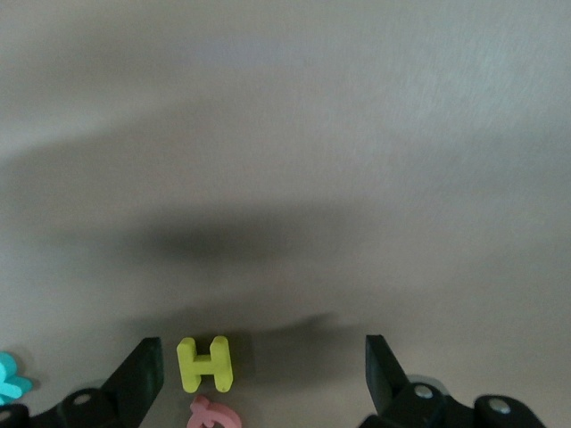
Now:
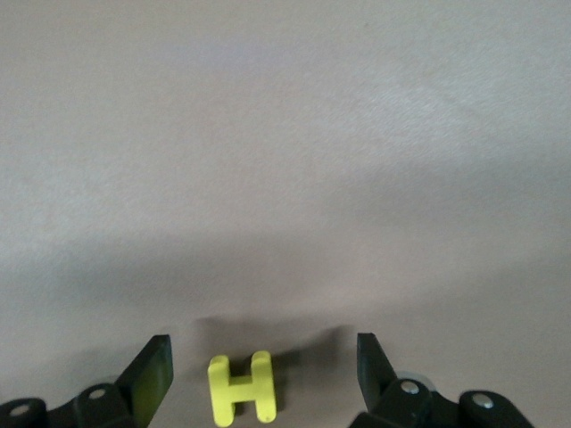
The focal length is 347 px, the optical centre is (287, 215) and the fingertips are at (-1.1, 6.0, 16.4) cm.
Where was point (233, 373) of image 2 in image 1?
[199, 352]
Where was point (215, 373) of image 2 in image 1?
[182, 351]
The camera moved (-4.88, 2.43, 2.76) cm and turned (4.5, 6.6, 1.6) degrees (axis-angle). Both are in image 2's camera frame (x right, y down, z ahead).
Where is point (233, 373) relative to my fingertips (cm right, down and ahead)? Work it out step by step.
Match in image 1: (199, 352)
Lens distortion: small
Corrected for the turn = (199, 352) rotated by (-4.5, -6.6, -1.6) degrees = (155, 394)
Disparity in x = 155 - 233 = -78 px
Pixels from centre = 155 - 287 = -132 px
Depth = (focal length * move right - pixels from centre * move ahead) / disparity = (347 * (-4.88) - (-132) * 2.76) / (-78) = (-1693.36 - (-364.32)) / (-78) = -1329.04 / (-78) = 17.0 cm
Right of the camera = (x - centre x) * depth / focal length = (233 - 287) * 17.0 / 347 = -2.6 cm
Down from the camera = (y - centre y) * depth / focal length = (373 - 215) * 17.0 / 347 = 7.7 cm
From the fingertips = (right, down, depth) - fingertips = (-2.6, 7.7, 17.0) - (-1.1, 6.0, 16.4) = (-1.5, 1.7, 0.6) cm
If I closed now, would that point be between the fingertips? no
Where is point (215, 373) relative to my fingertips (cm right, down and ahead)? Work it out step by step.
Match in image 1: (182, 351)
Lens distortion: small
Corrected for the turn = (182, 351) rotated by (-4.5, -6.6, -1.6) degrees = (136, 394)
Disparity in x = 136 - 215 = -79 px
Pixels from centre = 136 - 287 = -151 px
Depth = (focal length * move right - pixels from centre * move ahead) / disparity = (347 * (-4.88) - (-151) * 2.76) / (-79) = (-1693.36 - (-416.76)) / (-79) = -1276.6 / (-79) = 16.2 cm
Right of the camera = (x - centre x) * depth / focal length = (215 - 287) * 16.2 / 347 = -3.4 cm
Down from the camera = (y - centre y) * depth / focal length = (373 - 215) * 16.2 / 347 = 7.4 cm
From the fingertips = (right, down, depth) - fingertips = (-3.4, 7.4, 16.2) - (-1.1, 6.0, 16.4) = (-2.3, 1.4, -0.2) cm
If I closed now, would that point be between the fingertips? maybe
